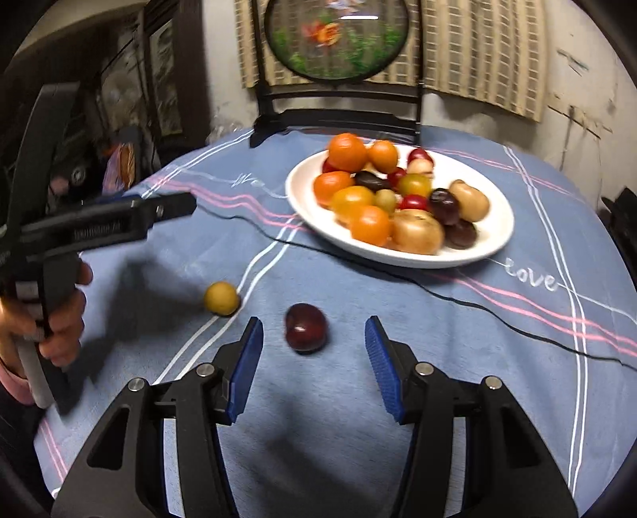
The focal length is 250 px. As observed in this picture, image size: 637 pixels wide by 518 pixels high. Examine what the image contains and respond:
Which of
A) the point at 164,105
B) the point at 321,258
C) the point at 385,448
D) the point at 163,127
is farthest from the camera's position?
the point at 163,127

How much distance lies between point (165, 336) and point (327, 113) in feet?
1.62

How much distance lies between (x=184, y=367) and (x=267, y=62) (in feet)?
4.24

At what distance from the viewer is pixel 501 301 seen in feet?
0.52

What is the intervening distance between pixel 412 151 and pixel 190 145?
1548 millimetres

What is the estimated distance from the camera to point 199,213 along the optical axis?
11.21 inches

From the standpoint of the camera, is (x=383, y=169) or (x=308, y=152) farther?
(x=308, y=152)

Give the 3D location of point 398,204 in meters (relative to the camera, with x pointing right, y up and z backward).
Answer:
(0.081, 0.054, -0.225)

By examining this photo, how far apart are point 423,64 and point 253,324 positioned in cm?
48.9

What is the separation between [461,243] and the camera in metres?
0.19

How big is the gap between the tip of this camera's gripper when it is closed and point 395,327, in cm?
6.2

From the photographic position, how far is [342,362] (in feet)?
0.48

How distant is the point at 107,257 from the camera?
0.24m

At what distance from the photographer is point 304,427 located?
0.12 m

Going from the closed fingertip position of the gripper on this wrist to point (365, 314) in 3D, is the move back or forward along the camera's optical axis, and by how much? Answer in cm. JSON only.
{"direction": "forward", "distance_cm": 4.0}

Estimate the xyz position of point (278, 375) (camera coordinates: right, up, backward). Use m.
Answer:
(-0.024, -0.073, -0.142)

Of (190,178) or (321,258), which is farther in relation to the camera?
(190,178)

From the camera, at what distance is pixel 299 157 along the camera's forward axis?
37.8 centimetres

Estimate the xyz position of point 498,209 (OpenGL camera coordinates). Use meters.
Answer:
(0.204, 0.057, -0.213)

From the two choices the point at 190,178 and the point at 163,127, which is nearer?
the point at 190,178

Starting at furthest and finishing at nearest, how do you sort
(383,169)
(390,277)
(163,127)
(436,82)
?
(163,127)
(436,82)
(383,169)
(390,277)

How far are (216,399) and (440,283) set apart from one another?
177 mm

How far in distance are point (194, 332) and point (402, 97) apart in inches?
19.35

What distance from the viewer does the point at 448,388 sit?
63 millimetres

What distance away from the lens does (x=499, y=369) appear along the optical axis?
0.12 metres

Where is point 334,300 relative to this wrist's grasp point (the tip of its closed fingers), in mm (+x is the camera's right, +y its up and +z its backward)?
(13, 6, -52)

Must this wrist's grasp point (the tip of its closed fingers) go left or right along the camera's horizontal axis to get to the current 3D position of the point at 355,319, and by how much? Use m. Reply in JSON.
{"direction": "right", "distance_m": 0.027}
